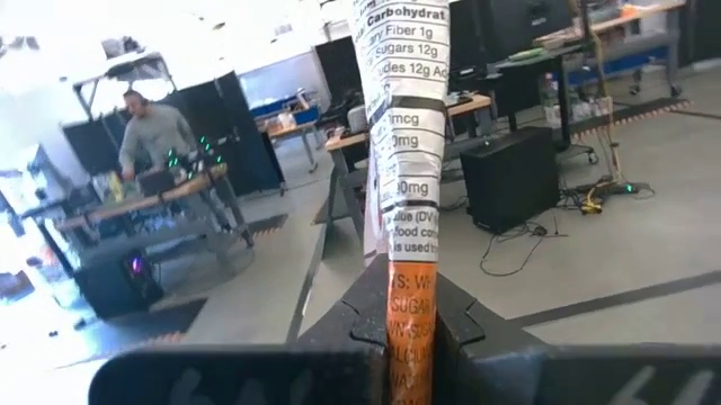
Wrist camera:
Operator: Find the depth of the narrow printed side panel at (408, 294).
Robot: 6.6 centimetres
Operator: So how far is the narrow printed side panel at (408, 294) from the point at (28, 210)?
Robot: 424.6 centimetres
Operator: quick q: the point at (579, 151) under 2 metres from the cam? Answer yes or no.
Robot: No
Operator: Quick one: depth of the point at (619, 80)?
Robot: 420.2 centimetres
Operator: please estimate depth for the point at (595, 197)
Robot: 247.5 centimetres
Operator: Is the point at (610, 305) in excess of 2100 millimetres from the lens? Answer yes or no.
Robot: No
